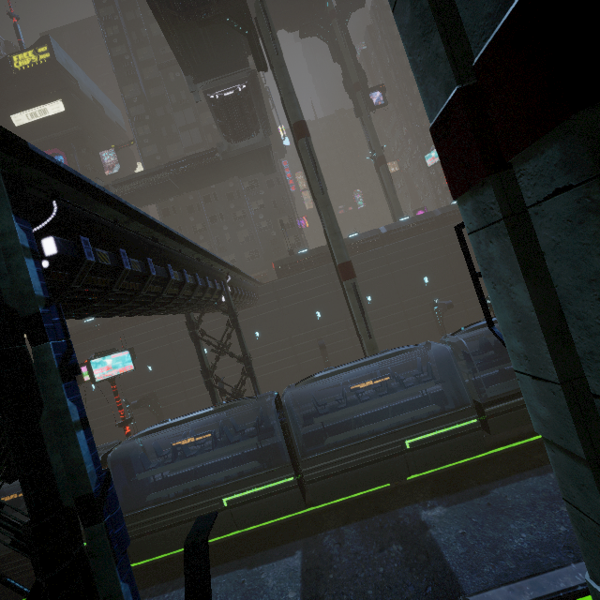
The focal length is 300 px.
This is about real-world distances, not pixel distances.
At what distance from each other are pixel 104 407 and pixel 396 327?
3110cm

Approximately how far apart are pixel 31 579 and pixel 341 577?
1371 centimetres

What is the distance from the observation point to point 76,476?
4.76 meters

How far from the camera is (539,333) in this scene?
3500 mm

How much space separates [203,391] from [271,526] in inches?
742

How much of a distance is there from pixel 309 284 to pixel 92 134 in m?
44.2

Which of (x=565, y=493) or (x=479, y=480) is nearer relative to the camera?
(x=565, y=493)

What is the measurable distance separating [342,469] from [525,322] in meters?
11.7

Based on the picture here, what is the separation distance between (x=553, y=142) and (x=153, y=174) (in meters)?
36.7

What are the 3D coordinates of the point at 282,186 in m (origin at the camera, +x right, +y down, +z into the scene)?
(-2.47, -16.24, 42.78)

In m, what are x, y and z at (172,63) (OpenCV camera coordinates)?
(-17.64, -32.87, 41.66)

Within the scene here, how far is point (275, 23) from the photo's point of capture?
116 ft

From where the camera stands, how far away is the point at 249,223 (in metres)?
42.7

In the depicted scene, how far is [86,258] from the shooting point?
6.25 meters

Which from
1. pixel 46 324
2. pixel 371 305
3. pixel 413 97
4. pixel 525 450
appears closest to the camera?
pixel 46 324

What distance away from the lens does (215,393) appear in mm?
18031

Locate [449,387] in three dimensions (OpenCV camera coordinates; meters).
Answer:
(7.33, 4.30, 14.71)

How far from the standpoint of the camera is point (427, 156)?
43156 millimetres

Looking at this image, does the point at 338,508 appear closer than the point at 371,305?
Yes

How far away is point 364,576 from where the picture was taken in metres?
10.3

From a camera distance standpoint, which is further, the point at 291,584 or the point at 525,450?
the point at 525,450

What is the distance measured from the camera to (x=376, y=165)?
115 feet

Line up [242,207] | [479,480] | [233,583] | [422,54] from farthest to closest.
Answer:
[242,207] → [479,480] → [233,583] → [422,54]
